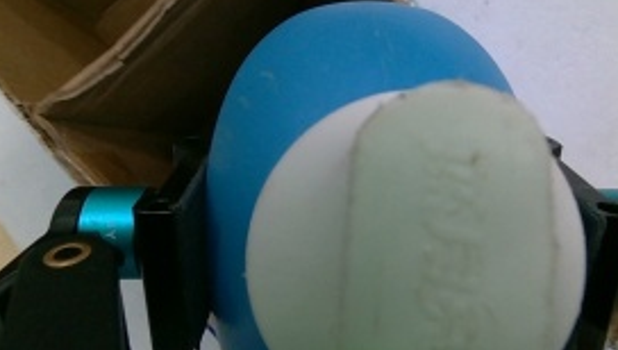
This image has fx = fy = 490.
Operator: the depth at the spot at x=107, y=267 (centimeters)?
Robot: ~7.1 centimeters
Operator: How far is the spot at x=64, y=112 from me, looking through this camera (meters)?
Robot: ~0.139 meters
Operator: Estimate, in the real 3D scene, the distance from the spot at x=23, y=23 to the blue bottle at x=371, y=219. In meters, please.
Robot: ~0.182 meters
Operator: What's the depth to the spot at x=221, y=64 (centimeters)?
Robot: ~20.4 centimeters
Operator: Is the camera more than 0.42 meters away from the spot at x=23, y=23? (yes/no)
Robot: no
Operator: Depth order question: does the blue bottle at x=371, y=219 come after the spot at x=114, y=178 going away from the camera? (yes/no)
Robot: no
